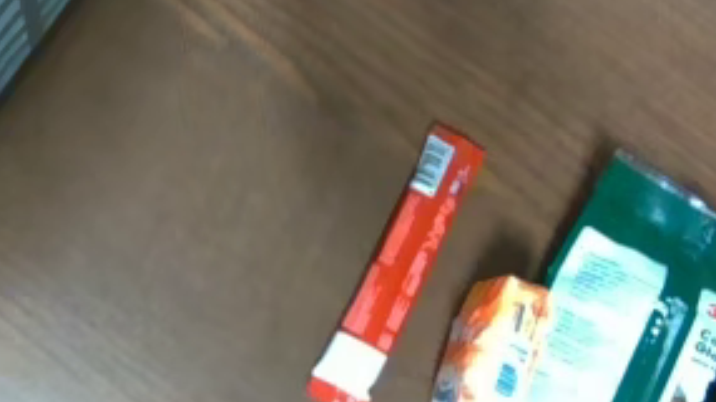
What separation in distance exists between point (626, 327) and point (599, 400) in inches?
1.54

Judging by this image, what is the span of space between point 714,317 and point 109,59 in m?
0.342

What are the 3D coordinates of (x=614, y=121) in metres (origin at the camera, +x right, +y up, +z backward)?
(0.151, 0.047, -0.481)

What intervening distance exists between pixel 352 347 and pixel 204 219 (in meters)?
0.100

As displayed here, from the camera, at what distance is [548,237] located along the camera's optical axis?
18.17 inches

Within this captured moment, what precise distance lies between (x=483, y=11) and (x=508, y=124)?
0.227 ft

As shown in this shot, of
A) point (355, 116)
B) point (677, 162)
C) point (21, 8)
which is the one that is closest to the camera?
point (21, 8)

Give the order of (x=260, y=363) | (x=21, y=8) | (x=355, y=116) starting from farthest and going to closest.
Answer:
(x=355, y=116)
(x=260, y=363)
(x=21, y=8)

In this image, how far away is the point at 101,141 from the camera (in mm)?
419

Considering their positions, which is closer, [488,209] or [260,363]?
[260,363]

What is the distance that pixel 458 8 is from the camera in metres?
0.471

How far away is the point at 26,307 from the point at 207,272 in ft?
0.289

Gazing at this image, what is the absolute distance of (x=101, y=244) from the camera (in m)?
0.412

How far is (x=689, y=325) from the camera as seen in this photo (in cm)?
42.7

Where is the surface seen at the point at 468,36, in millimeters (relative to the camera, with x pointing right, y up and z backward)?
(64, 96, -469)

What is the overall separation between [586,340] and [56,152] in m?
0.287

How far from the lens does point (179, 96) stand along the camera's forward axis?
0.430 metres

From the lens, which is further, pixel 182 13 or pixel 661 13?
pixel 661 13

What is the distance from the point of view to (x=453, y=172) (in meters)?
0.449

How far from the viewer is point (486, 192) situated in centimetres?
45.8

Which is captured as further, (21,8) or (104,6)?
(104,6)

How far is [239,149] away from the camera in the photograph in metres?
0.433

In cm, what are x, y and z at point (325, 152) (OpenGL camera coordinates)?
(-1.8, 2.7, -44.2)
